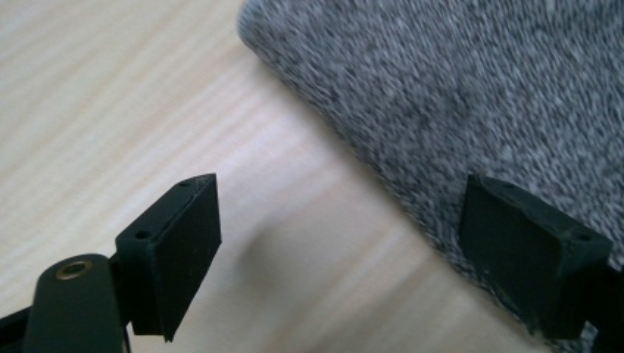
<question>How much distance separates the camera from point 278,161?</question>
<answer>Approximately 4.9 inches</answer>
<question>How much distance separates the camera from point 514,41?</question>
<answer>Approximately 4.4 inches</answer>
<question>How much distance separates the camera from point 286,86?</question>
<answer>Approximately 5.3 inches</answer>
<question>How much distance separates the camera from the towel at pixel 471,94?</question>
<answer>Approximately 4.1 inches</answer>
